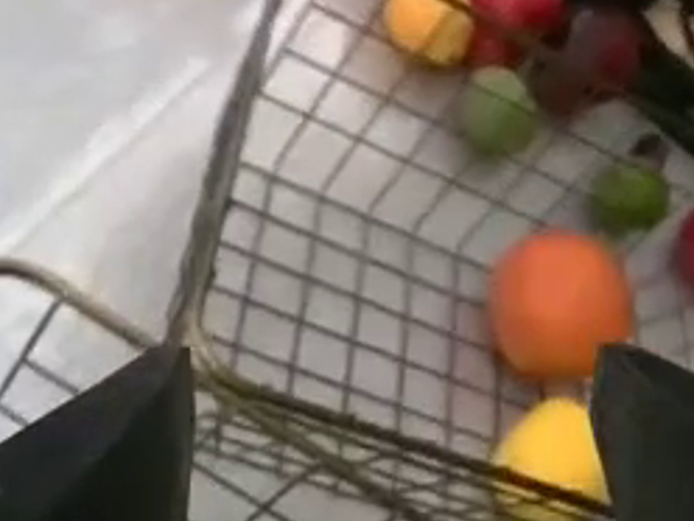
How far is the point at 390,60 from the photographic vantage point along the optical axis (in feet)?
1.847

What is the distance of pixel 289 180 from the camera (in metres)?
0.476

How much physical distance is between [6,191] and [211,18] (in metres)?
0.175

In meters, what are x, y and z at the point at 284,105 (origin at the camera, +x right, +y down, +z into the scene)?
(-0.035, -0.085, 0.494)

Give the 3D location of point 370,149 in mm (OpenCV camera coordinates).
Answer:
(13, -63, 516)

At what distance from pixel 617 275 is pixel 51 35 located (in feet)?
1.018

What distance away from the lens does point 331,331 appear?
0.441 metres

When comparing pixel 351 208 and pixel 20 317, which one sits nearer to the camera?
pixel 20 317

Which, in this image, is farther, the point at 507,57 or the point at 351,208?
the point at 507,57

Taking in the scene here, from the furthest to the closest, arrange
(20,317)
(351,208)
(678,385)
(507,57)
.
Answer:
(507,57) > (351,208) > (20,317) > (678,385)

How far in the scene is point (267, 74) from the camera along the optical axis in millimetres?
497

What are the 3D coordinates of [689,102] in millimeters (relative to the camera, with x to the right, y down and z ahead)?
(259, -120, 693)

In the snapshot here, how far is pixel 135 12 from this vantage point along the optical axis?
48.0cm

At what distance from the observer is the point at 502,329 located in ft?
1.535

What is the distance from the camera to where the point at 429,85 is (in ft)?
1.866

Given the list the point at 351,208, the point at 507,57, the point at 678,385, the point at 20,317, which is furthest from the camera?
the point at 507,57

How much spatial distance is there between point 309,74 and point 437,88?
0.093 metres

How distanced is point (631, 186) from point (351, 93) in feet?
0.611

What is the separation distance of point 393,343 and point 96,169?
0.168 metres

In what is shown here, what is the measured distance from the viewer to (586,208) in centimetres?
58.9

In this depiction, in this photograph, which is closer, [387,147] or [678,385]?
[678,385]

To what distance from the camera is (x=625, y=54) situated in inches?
23.98

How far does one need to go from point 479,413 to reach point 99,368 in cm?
19.4
